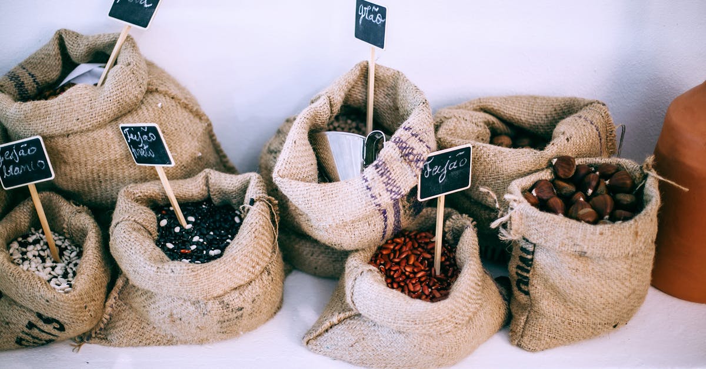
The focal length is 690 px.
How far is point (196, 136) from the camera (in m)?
1.073
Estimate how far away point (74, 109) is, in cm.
96.0
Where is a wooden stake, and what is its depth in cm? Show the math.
Pixel: (370, 90)
Edge pixels: (368, 133), (372, 46)
Span in pixels = √((372 - 368)² + (133 - 46)²) = 87 px
True span ≈ 12.5 cm
Depth = focal length × true span / span in pixels = 690 × 12.5 / 87 = 99.1 cm
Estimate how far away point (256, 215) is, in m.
0.927
